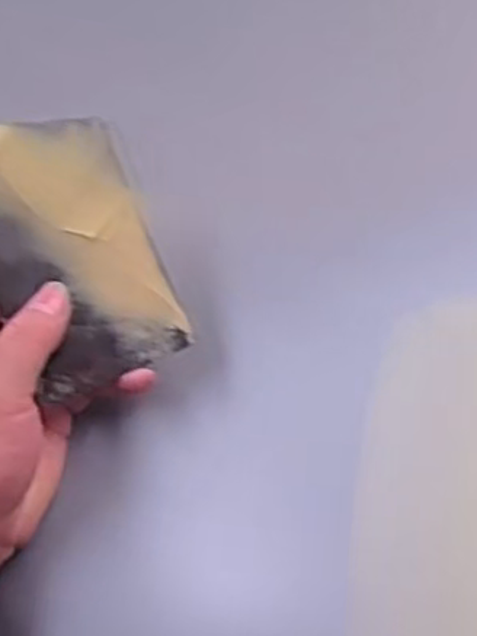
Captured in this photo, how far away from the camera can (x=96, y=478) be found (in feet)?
1.370

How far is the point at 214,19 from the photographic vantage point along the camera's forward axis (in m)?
0.936

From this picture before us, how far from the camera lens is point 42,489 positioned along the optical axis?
39.1 centimetres

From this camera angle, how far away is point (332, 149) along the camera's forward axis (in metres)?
1.013

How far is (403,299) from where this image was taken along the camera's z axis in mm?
1077

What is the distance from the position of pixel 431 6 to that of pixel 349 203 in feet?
0.721

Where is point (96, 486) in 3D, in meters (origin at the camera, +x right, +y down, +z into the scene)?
(-0.066, 0.080, 0.417)

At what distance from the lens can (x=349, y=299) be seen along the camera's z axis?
3.415 ft

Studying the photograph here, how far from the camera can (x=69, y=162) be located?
15.61 inches

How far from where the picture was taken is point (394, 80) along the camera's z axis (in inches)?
39.95

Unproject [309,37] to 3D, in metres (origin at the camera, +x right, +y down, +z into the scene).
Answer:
(0.077, -0.286, 0.982)

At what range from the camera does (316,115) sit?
3.270 feet

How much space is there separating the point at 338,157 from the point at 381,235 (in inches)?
4.38

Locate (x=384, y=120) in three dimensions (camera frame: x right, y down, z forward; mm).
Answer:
(165, -214, 1024)

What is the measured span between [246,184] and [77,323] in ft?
1.968
